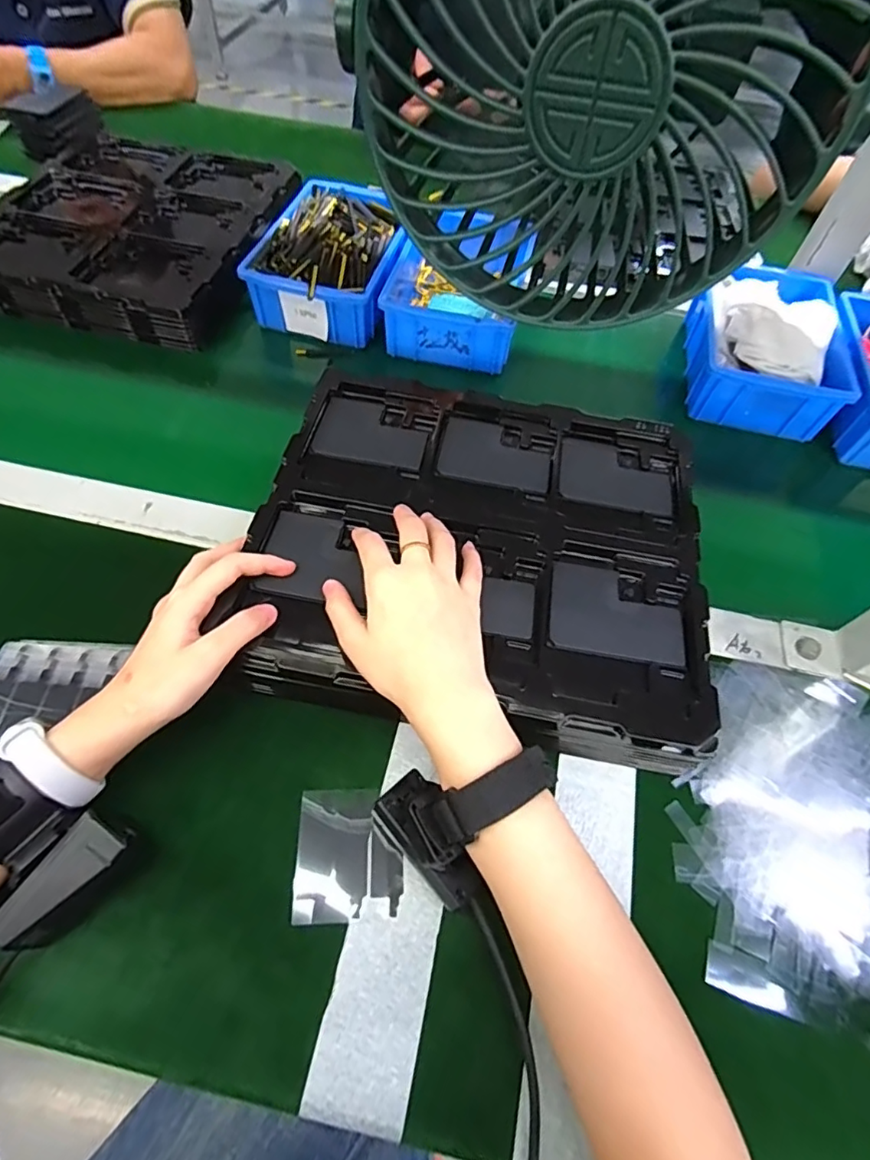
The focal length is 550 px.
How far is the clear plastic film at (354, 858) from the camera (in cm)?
33.0
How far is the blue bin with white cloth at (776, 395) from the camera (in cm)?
57.1
